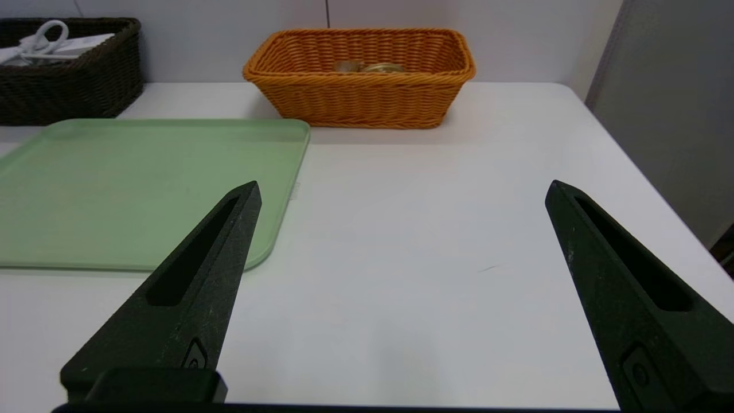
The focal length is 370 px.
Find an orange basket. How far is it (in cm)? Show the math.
Location: (317, 95)
Endpoints: (245, 78), (471, 78)
Span in the image = 471 - 245 = 226 px
Real span ≈ 27.0 cm
Depth = focal length * real span / span in the image = 370 * 27.0 / 226 = 44.2 cm
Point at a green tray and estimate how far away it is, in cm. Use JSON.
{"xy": [113, 184], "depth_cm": 42.4}
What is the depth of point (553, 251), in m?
0.340
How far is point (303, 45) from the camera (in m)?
0.589
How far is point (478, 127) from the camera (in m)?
0.513
